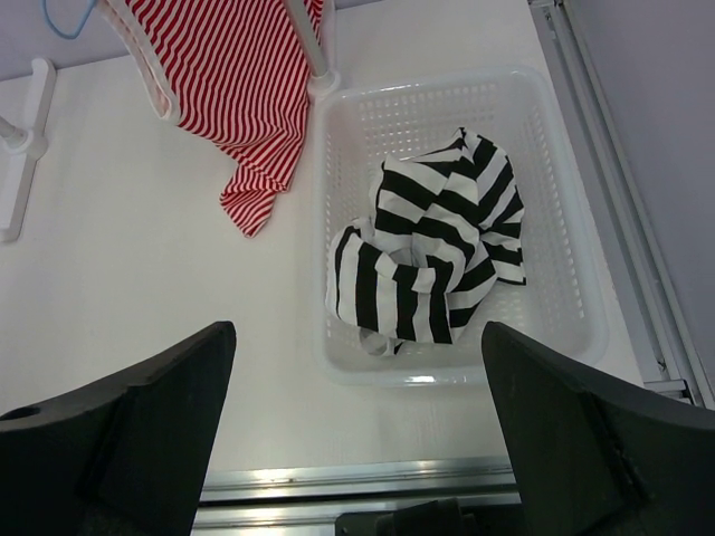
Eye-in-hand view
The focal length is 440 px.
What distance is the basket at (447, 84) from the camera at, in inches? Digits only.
19.9

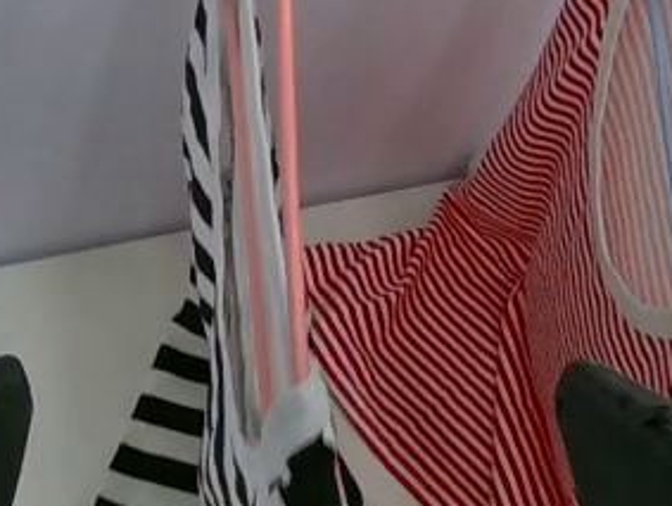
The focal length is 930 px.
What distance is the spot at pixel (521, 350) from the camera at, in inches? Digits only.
26.7

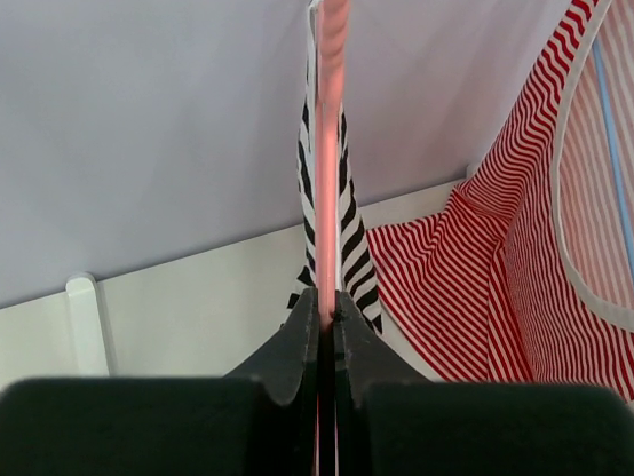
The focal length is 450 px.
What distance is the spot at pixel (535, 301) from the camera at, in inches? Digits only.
15.6

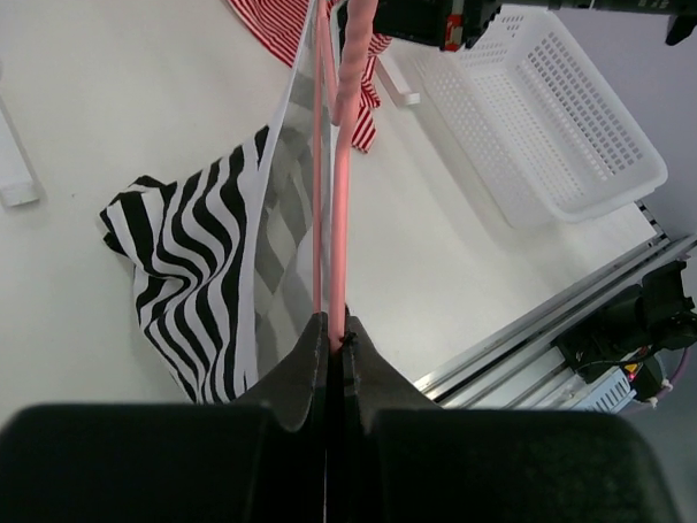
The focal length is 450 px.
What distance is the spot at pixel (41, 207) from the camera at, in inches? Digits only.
17.7

